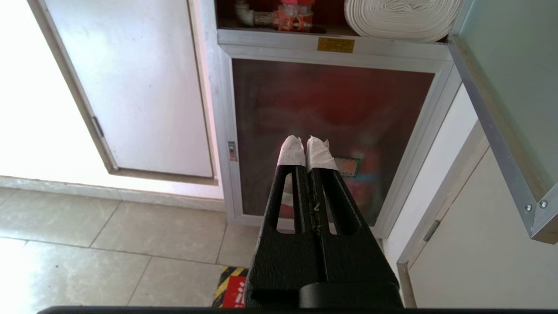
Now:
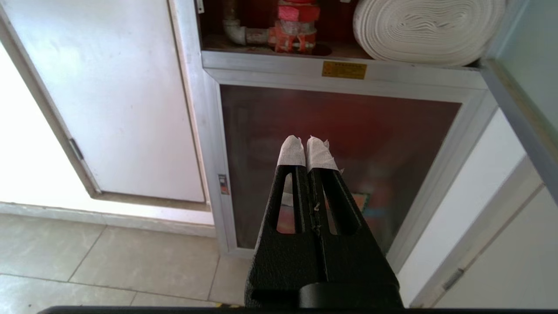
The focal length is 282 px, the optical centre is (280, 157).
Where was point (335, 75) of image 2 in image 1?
[328, 49]
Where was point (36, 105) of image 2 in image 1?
[65, 84]
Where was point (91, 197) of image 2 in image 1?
[109, 173]
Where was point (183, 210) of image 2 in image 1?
[193, 185]
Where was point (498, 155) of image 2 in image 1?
[464, 116]
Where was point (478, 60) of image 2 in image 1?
[447, 36]
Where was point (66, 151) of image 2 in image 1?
[89, 129]
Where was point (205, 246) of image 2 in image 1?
[212, 219]
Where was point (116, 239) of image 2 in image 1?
[131, 212]
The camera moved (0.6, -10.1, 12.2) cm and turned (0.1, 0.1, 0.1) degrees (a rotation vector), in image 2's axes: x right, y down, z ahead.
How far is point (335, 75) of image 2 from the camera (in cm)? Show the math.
In image 1: (328, 49)
Lens distortion: small
With the camera's turn undone = (328, 49) rotated by (-0.1, -0.1, -0.1) degrees = (327, 50)
Shift in y = 50 - 75 = -25 px
Pixels from centre = 50 - 157 = -107 px
Depth = (focal length × move down - pixels from centre × move ahead) / shift = (282 × (-10.1) - (-107) × 12.2) / (-25) = (-2848.2 - (-1305.4)) / (-25) = -1542.8 / (-25) = 61.7 cm
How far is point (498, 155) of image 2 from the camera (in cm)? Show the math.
In image 1: (464, 116)
Lens distortion: small
With the camera's turn undone = (464, 116) rotated by (-0.1, -0.1, -0.1) degrees = (463, 116)
Shift in y = 116 - 155 = -39 px
Pixels from centre = 116 - 157 = -41 px
Depth = (focal length × move down - pixels from centre × move ahead) / shift = (282 × (-10.1) - (-41) × 12.2) / (-39) = (-2848.2 - (-500.2)) / (-39) = -2348 / (-39) = 60.2 cm
